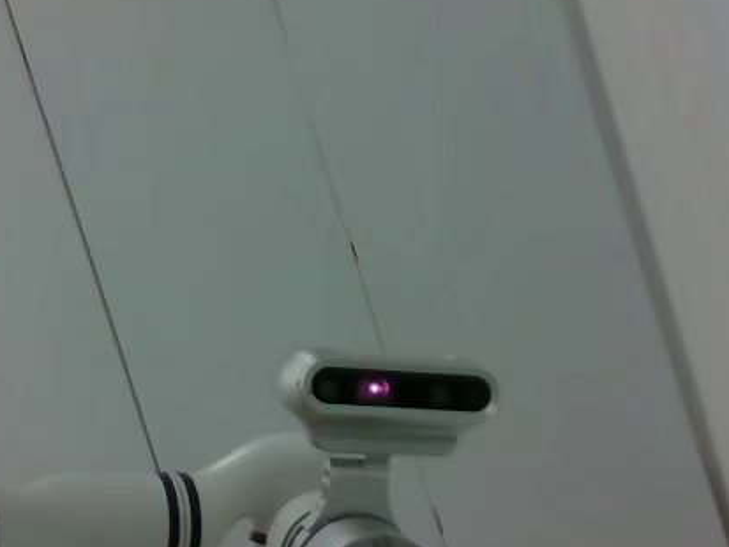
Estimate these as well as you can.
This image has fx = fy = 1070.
**Question:** Find the distance between the spot at pixel (270, 262) and the camera. [meters] Tell me briefly.
**Answer:** Estimated at 1.4m.

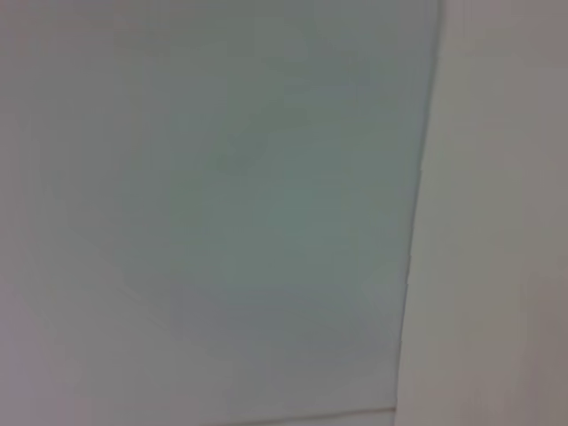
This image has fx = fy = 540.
**Question:** Find the distance between the spot at pixel (385, 74) and the camera. [meters] Tell me briefly.
**Answer:** Estimated at 0.4m.

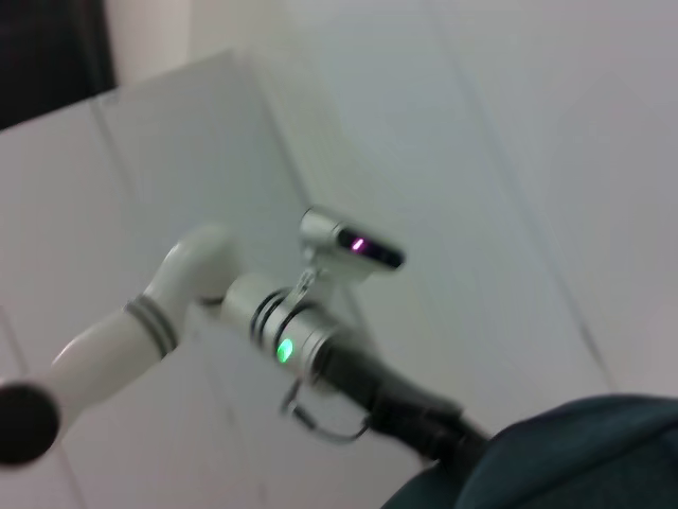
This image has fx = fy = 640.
**Question:** Find the distance between the spot at pixel (631, 100) and the camera. [meters] Tell me briefly.
**Answer:** Estimated at 0.6m.

